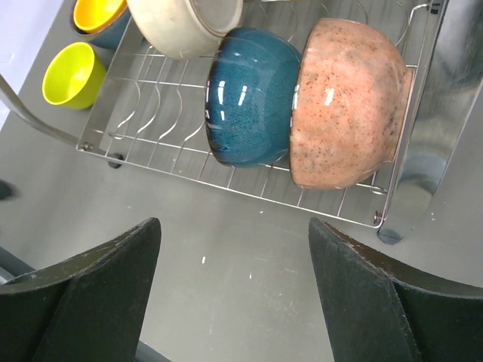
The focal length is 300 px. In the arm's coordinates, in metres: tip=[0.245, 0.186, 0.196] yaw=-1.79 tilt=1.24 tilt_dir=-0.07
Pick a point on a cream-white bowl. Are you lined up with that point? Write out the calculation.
Cream-white bowl: at (185, 29)
Where the gripper would land if lowered vertically: (302, 257)
Error right in the picture ≈ -0.081 m
Error up in the picture ≈ 0.215 m
Picture right, in the arm's axes = (cos(yaw), sin(yaw)) = (cos(-1.79), sin(-1.79)) = (-0.217, -0.976)
Picture up, in the arm's axes = (-sin(yaw), cos(yaw)) = (0.976, -0.217)
Move = error right * picture right + error up * picture up = -0.081 * (-0.217, -0.976) + 0.215 * (0.976, -0.217) = (0.227, 0.032) m
Goal = tip + move = (0.245, 0.186) + (0.227, 0.032) = (0.472, 0.218) m
Length of the move = sqrt(0.227^2 + 0.032^2) = 0.229 m
Lined up (within 0.02 m)? 0.229 >= 0.02, so no
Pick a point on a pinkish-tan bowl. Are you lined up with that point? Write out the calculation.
Pinkish-tan bowl: at (355, 81)
Where the gripper would land if lowered vertically: (302, 257)
Error right in the picture ≈ 0.067 m
Error up in the picture ≈ 0.082 m
Picture right, in the arm's axes = (cos(yaw), sin(yaw)) = (cos(-1.79), sin(-1.79)) = (-0.217, -0.976)
Picture up, in the arm's axes = (-sin(yaw), cos(yaw)) = (0.976, -0.217)
Move = error right * picture right + error up * picture up = 0.067 * (-0.217, -0.976) + 0.082 * (0.976, -0.217) = (0.065, -0.083) m
Goal = tip + move = (0.245, 0.186) + (0.065, -0.083) = (0.310, 0.103) m
Length of the move = sqrt(0.065^2 + (-0.083)^2) = 0.105 m
Lined up (within 0.02 m)? 0.105 >= 0.02, so no
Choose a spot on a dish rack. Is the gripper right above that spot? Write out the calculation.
Dish rack: at (146, 120)
Where the gripper would land if lowered vertically: (302, 257)
Error right in the picture ≈ -0.219 m
Error up in the picture ≈ 0.207 m
Picture right, in the arm's axes = (cos(yaw), sin(yaw)) = (cos(-1.79), sin(-1.79)) = (-0.217, -0.976)
Picture up, in the arm's axes = (-sin(yaw), cos(yaw)) = (0.976, -0.217)
Move = error right * picture right + error up * picture up = -0.219 * (-0.217, -0.976) + 0.207 * (0.976, -0.217) = (0.250, 0.169) m
Goal = tip + move = (0.245, 0.186) + (0.250, 0.169) = (0.495, 0.355) m
Length of the move = sqrt(0.250^2 + 0.169^2) = 0.302 m
Lined up (within 0.02 m)? 0.302 >= 0.02, so no
